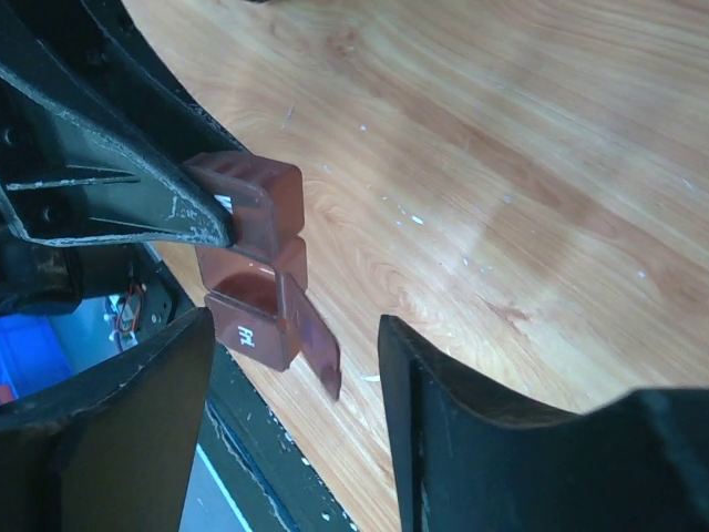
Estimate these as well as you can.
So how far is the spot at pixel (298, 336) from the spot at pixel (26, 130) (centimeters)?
12.0 centimeters

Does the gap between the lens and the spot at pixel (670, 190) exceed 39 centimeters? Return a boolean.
false

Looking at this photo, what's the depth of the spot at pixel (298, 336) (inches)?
7.0 inches

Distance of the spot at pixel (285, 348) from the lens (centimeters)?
18.0 centimeters

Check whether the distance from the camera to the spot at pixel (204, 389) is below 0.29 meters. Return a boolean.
true

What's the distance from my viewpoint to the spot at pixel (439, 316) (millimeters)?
285 millimeters

